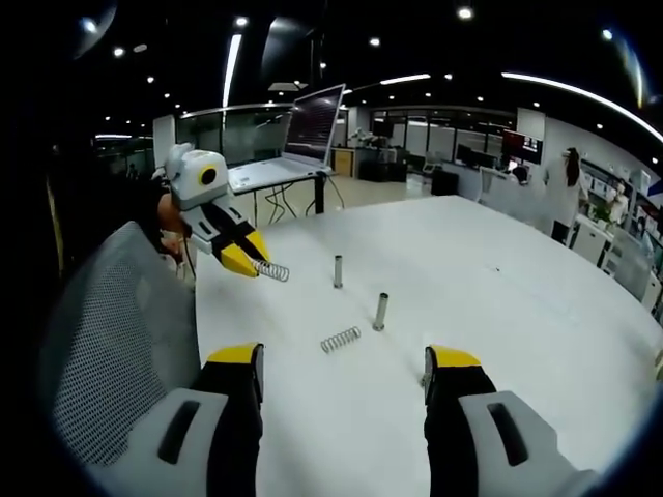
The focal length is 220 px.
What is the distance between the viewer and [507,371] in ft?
0.661

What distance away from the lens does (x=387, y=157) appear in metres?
4.994

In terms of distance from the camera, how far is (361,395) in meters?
0.203

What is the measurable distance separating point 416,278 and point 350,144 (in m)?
5.678

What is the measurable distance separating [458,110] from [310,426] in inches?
252.56

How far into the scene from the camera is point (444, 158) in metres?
4.874

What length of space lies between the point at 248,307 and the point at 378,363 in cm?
21.3

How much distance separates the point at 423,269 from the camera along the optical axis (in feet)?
1.386

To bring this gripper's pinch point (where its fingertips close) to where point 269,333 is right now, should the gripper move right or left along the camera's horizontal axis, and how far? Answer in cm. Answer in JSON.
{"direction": "left", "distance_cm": 10.1}

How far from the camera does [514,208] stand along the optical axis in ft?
3.091

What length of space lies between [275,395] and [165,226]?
0.929 feet

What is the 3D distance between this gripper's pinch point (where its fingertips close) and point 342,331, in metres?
0.167

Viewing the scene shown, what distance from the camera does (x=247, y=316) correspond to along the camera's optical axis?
299mm

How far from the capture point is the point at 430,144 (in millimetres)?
5049

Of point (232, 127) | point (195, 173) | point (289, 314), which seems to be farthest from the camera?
point (232, 127)

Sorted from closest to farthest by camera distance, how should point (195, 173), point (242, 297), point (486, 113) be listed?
point (195, 173), point (242, 297), point (486, 113)

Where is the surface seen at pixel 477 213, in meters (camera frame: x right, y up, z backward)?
(0.581, 0.166, -0.796)

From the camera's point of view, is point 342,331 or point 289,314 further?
point 289,314

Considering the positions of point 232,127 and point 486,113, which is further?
point 232,127

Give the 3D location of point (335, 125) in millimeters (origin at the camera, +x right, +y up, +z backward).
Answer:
(-15, 328, -499)

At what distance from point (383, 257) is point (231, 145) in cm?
609.8

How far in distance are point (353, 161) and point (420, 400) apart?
534.4 cm

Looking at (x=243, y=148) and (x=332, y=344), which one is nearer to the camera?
(x=332, y=344)

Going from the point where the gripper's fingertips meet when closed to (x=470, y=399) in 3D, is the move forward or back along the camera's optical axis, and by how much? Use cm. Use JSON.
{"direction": "back", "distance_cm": 7.3}

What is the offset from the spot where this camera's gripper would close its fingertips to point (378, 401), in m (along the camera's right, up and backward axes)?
(0.037, -0.099, -0.070)

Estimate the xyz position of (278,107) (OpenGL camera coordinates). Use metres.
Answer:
(-1.700, 3.954, -4.830)

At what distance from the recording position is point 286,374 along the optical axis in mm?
222
